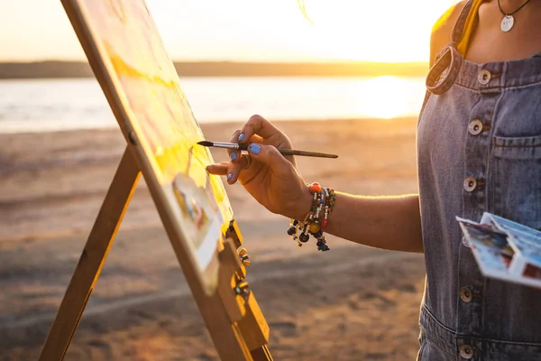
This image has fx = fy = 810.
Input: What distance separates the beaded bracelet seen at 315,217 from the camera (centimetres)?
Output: approx. 103.7 centimetres
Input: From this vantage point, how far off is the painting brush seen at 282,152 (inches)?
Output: approx. 41.4 inches
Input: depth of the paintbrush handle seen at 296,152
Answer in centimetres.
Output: approx. 106.7 centimetres
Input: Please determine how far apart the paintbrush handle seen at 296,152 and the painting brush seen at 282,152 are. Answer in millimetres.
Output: approx. 23 millimetres
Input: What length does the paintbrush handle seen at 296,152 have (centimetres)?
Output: approx. 12.9 centimetres
